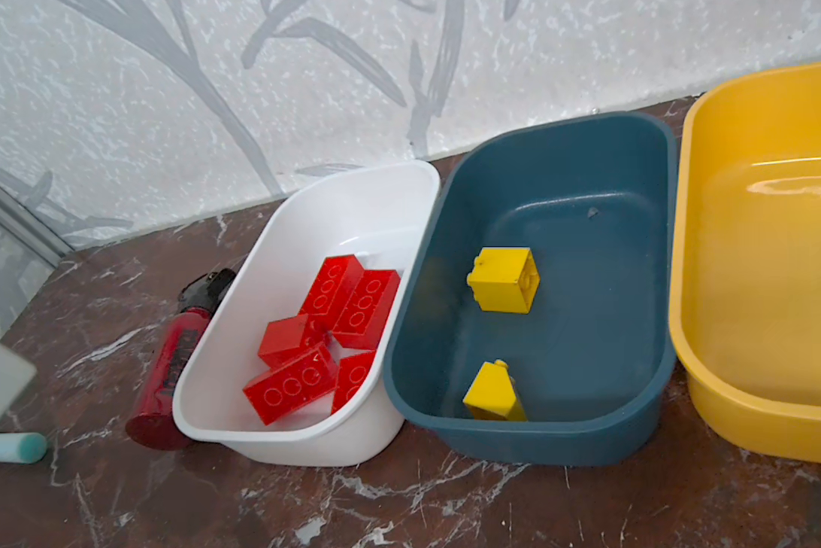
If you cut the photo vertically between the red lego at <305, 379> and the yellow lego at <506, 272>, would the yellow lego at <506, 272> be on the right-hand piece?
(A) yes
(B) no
(A) yes
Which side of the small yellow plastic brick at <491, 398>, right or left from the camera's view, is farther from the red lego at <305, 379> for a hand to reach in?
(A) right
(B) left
(A) right
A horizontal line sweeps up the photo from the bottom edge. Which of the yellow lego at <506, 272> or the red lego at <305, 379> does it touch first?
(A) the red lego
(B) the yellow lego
(A) the red lego
